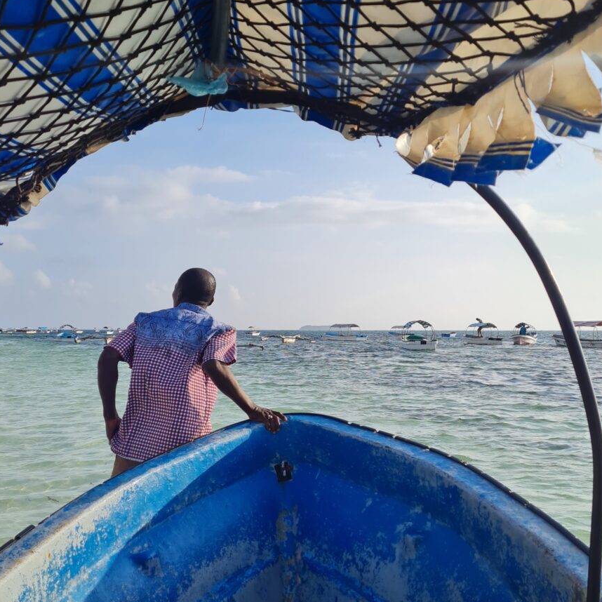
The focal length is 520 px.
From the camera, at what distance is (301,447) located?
110 inches

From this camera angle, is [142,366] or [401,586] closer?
[401,586]

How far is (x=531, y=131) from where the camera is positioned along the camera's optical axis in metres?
2.04

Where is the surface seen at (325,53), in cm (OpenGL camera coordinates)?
(12, 117, -250)

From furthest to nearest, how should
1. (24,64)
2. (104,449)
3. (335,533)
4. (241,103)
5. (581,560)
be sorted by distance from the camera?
1. (104,449)
2. (241,103)
3. (335,533)
4. (24,64)
5. (581,560)

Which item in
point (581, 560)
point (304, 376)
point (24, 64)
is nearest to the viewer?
point (581, 560)

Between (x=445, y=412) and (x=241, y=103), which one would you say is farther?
(x=445, y=412)

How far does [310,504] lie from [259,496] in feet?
0.87

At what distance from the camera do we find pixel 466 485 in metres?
2.12

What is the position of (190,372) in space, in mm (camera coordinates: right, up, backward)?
(-587, -384, -2795)

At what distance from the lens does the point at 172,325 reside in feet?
9.25

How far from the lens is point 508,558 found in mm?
1822

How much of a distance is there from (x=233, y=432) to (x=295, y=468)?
1.24 feet

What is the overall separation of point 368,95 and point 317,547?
7.48 ft

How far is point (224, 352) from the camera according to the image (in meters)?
2.82

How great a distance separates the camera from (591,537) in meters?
1.41

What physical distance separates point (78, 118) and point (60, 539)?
6.40 feet

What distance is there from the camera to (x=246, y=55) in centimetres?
281

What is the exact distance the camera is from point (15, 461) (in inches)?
314

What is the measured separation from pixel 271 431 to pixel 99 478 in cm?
531

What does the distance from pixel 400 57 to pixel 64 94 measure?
59.3 inches

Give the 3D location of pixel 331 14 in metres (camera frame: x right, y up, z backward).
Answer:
(0.13, 1.19, -2.19)

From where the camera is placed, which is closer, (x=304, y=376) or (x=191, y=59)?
(x=191, y=59)
